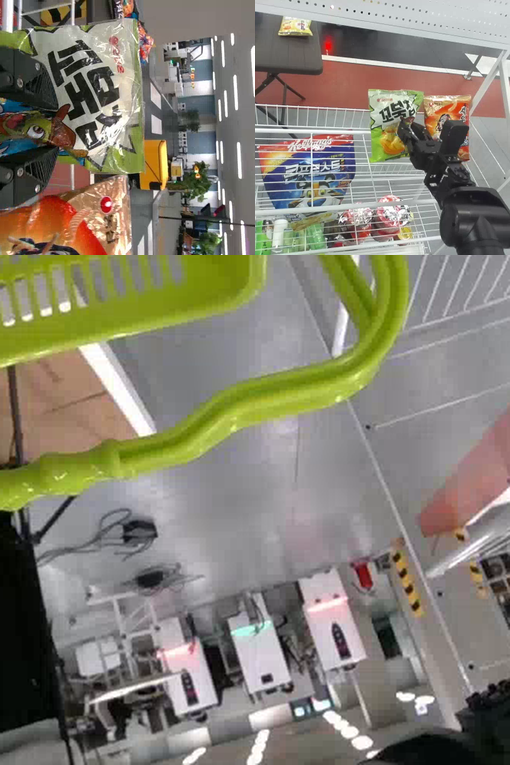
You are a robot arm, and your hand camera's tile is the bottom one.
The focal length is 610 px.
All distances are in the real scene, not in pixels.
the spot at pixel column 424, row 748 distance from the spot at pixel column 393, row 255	12 in
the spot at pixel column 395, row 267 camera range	8 in
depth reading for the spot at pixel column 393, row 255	8 in
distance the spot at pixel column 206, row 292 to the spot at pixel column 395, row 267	6 in
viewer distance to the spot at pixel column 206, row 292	13 in
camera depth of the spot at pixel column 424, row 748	15 in
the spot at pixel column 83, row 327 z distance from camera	13 in
